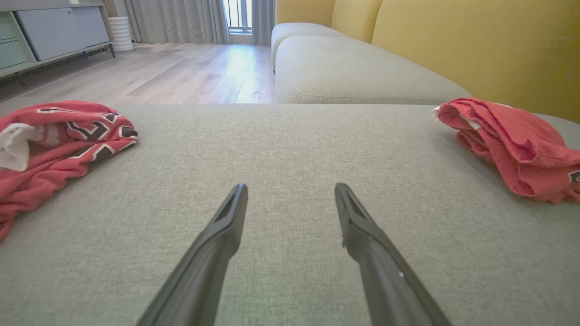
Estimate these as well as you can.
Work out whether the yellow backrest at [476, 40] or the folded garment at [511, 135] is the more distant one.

The yellow backrest

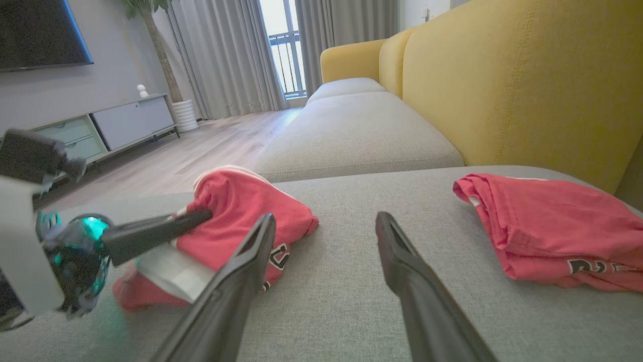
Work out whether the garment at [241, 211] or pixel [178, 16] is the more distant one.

Pixel [178, 16]

